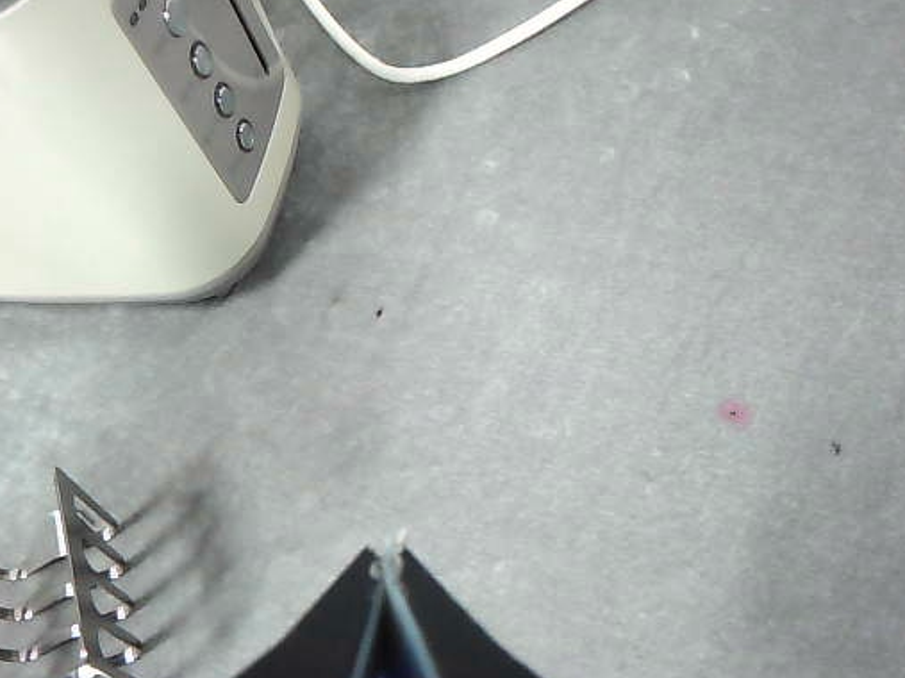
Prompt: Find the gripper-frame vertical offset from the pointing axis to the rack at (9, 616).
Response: Move 147 millimeters down.

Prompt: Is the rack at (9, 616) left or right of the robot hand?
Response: I'd say left.

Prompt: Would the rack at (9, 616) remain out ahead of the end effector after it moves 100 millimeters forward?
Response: Yes.

